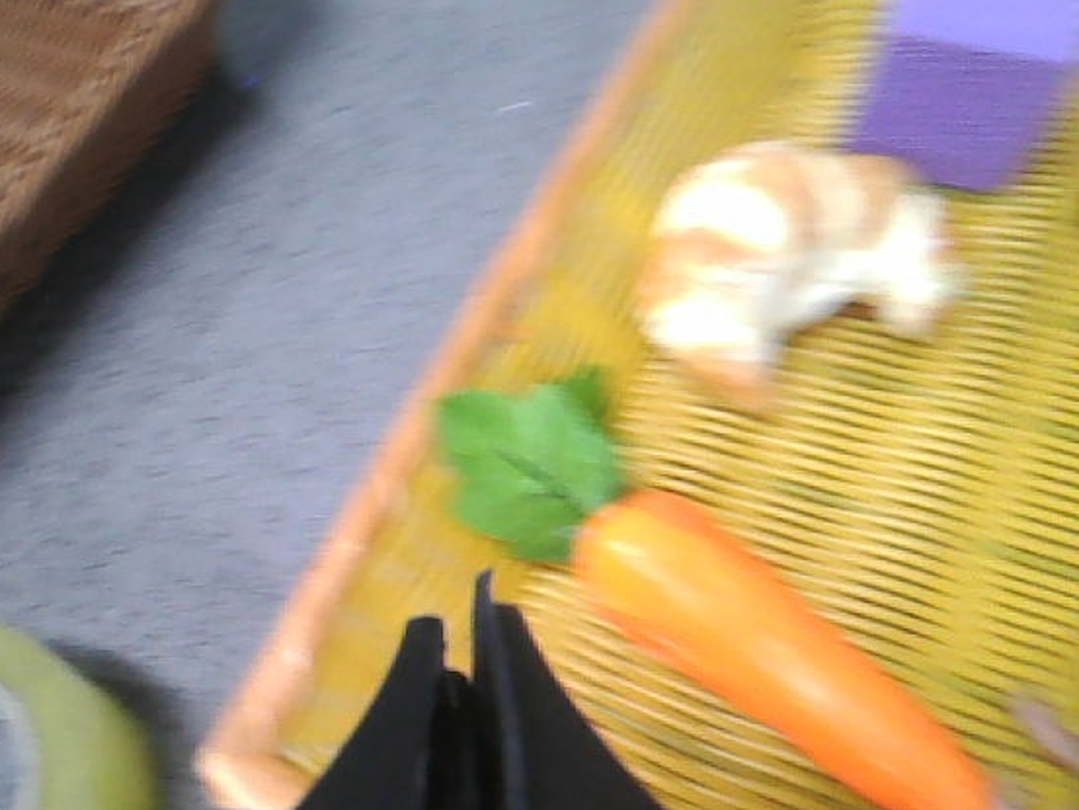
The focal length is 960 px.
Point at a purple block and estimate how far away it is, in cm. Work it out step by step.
Pixel: (982, 51)
Opposite edges: (886, 38), (1059, 99)
Size in the image = sqrt((1059 - 886)^2 + (99 - 38)^2) = 183 px
Actual size ≈ 5.8 cm
Depth = focal length * actual size / size in the image = 960 * 5.8 / 183 = 30.4 cm
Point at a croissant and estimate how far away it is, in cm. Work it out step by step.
Pixel: (773, 233)
Opposite edges: (642, 324), (936, 195)
Size in the image = sqrt((936 - 642)^2 + (324 - 195)^2) = 321 px
Actual size ≈ 10.6 cm
Depth = focal length * actual size / size in the image = 960 * 10.6 / 321 = 31.7 cm
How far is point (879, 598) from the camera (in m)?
0.288
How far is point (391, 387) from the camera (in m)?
0.355
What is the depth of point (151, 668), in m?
0.311
